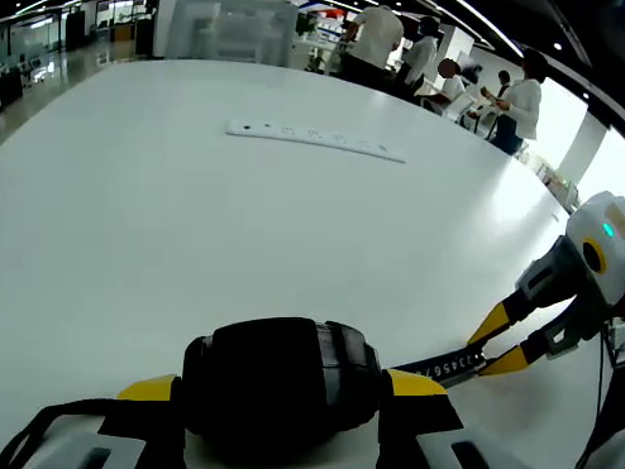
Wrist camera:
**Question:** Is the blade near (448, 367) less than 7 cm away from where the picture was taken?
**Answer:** nope

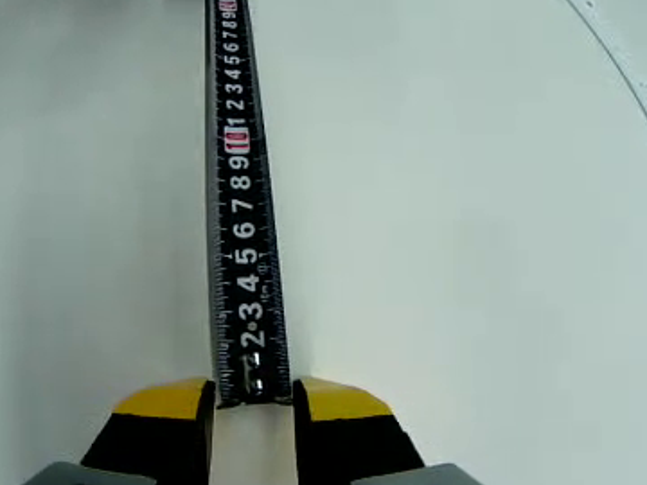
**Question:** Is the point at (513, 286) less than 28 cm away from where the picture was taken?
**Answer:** yep

